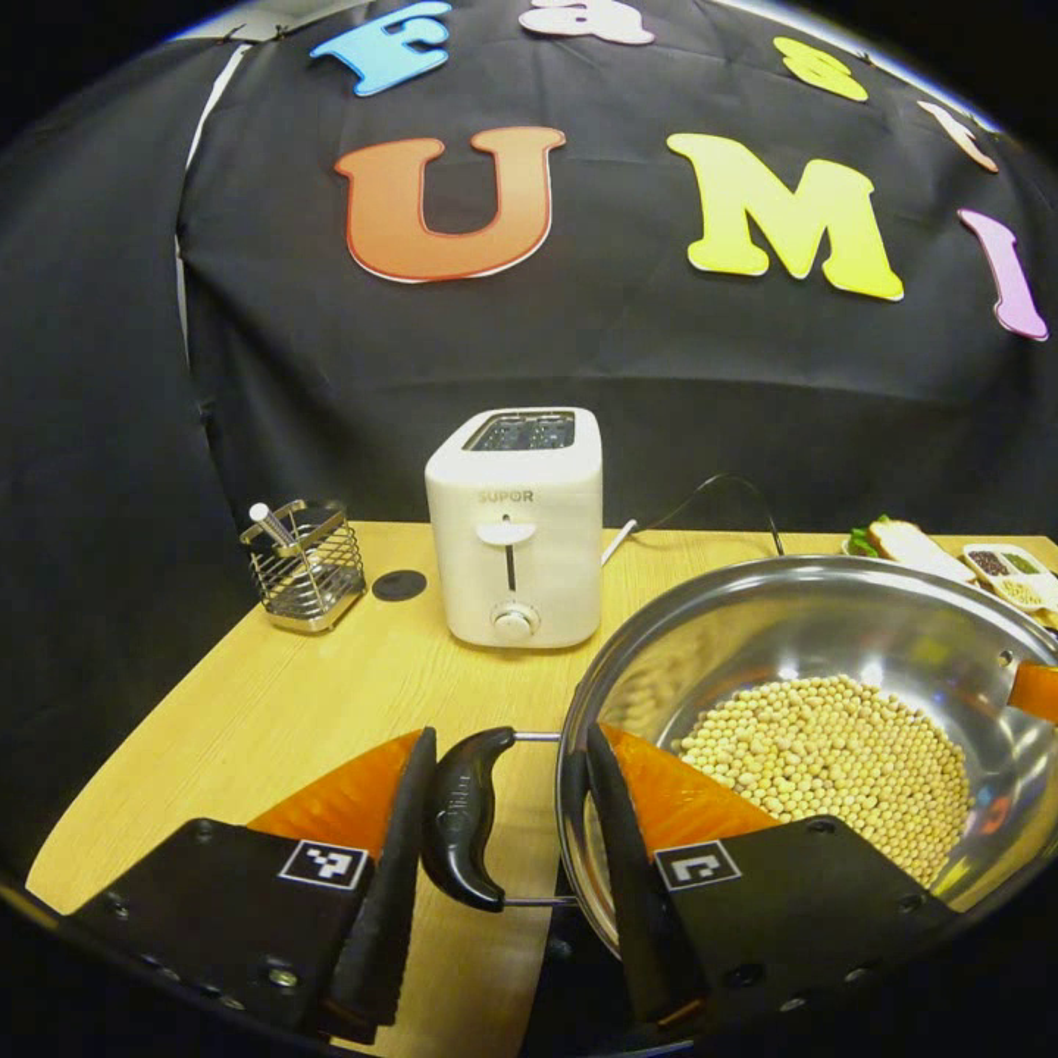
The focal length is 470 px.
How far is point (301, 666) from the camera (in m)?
0.310
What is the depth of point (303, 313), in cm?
51.2
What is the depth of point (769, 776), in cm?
17.3
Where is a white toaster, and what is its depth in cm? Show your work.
Position in the image: (512, 475)
Opposite edges: (432, 527), (601, 527)
Size in pixels = 601 - 432 = 169 px
True size ~ 11.1 cm
Depth = focal length * true size / size in pixels = 470 * 11.1 / 169 = 30.9 cm
